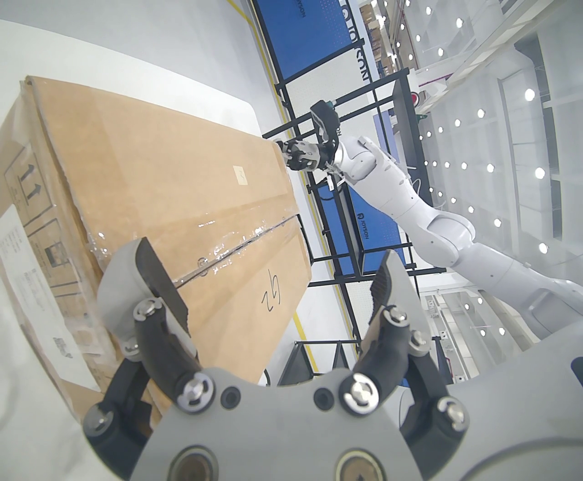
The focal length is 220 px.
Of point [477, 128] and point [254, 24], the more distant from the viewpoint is point [477, 128].
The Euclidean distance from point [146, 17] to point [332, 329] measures 3.15 meters.
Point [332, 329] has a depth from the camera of 2.70 meters.
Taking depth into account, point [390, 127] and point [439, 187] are 2.75 meters apart.
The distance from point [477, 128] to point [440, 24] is 1.84 meters.
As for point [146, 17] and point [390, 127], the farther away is point [390, 127].
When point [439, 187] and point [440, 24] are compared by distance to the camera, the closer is point [440, 24].
